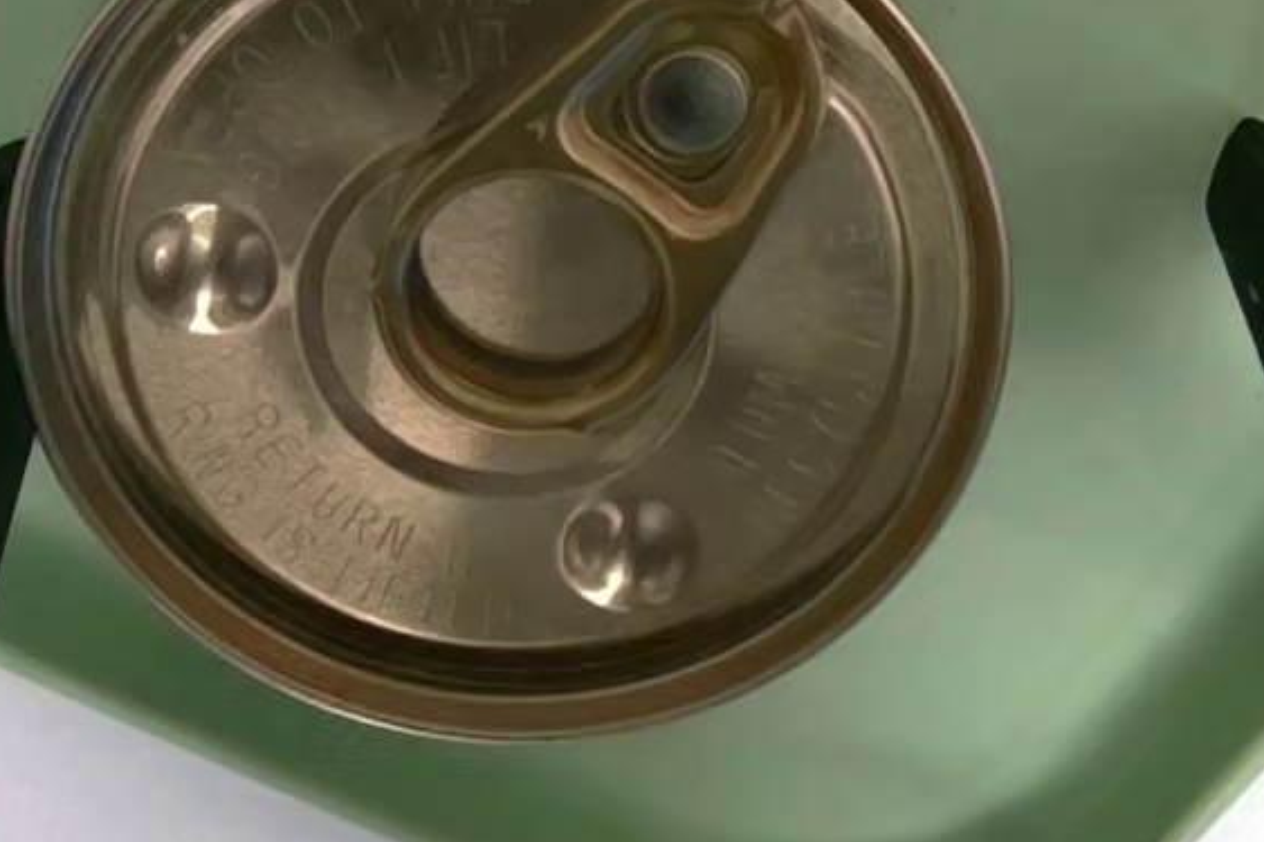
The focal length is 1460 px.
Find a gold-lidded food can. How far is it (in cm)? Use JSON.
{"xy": [515, 248], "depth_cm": 9.8}
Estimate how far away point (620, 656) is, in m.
0.106
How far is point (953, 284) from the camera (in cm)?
9.8
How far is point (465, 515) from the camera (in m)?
0.104
